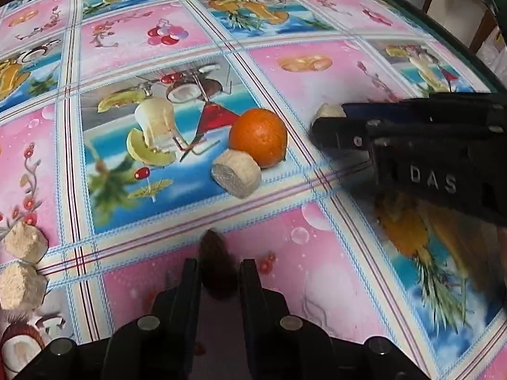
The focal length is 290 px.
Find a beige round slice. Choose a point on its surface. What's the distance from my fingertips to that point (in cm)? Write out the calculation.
Where the fingertips would meet: pixel (219, 267), depth: about 13.1 cm
Beige round slice: pixel (237, 172), depth: about 14.3 cm
Ahead = object depth - fingertip depth = 14.3 - 13.1 = 1.2 cm
Right of the fingertips: about 0.9 cm
Down from the fingertips: about -4.4 cm
Total distance = sqrt(ahead^2 + right^2 + down^2) = sqrt(1.2^2 + 0.9^2 + (-4.4)^2) = 4.6 cm
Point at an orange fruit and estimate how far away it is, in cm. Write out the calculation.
Location: (258, 132)
Edge pixels: (235, 120), (285, 151)
Size in pixels = sqrt((285 - 235)^2 + (151 - 120)^2) = 59 px
Actual size: about 3.1 cm
Depth = focal length * actual size / size in pixels = 290 * 3.1 / 59 = 15.2 cm
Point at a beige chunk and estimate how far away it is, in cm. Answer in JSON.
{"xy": [21, 288], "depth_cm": 11.2}
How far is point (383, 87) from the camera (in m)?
0.216
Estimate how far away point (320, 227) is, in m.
0.149
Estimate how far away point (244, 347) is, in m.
0.117
